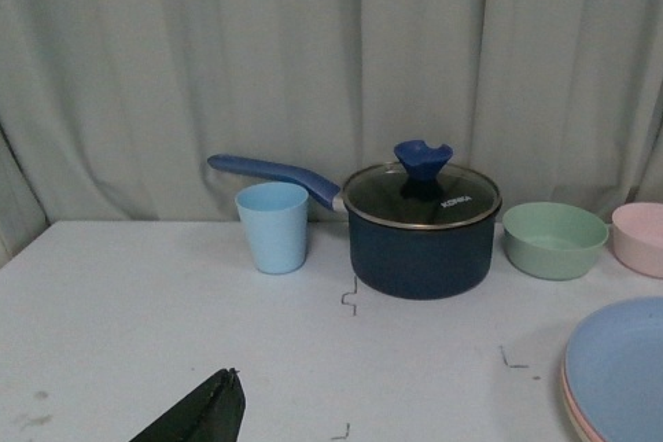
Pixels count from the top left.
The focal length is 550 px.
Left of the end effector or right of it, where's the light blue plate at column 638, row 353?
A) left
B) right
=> B
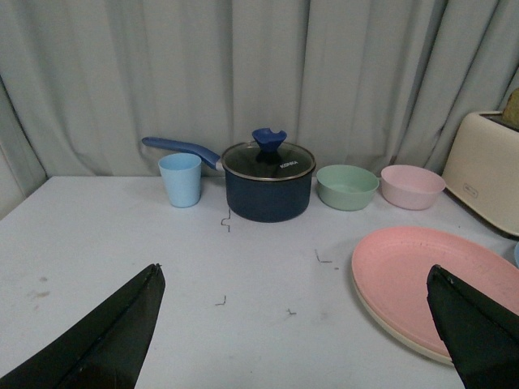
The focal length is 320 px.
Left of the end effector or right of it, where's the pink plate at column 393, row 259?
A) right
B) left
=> A
